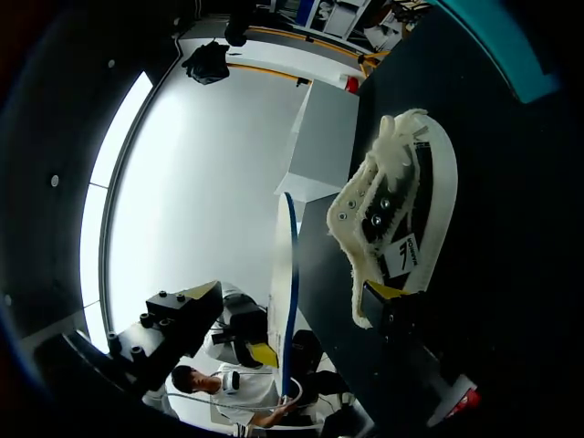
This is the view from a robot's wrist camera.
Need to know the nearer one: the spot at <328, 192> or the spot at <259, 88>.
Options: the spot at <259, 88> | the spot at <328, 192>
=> the spot at <328, 192>
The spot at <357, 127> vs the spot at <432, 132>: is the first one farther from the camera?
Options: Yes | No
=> Yes
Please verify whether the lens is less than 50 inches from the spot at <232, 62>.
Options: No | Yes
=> No
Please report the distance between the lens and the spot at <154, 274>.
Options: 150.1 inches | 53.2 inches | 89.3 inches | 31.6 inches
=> 53.2 inches
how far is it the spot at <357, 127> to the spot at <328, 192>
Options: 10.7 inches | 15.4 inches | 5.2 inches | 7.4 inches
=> 7.4 inches
